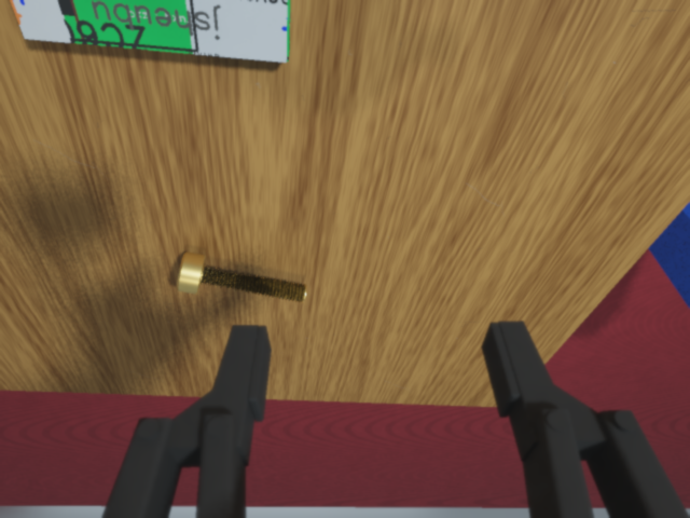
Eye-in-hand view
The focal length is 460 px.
1. From the camera, how far is the bolt at pixel [198, 274]?
Options: 33 cm | 49 cm
33 cm
2. what's the real distance the bolt at pixel [198, 274] to point [629, 50]
Options: 65 cm | 30 cm
30 cm
3. distance from camera to point [635, 134]?
Options: 29 cm | 7 cm | 14 cm
29 cm
4. does point [629, 50] sit further than 50 cm away from the lens
Options: No | Yes
No
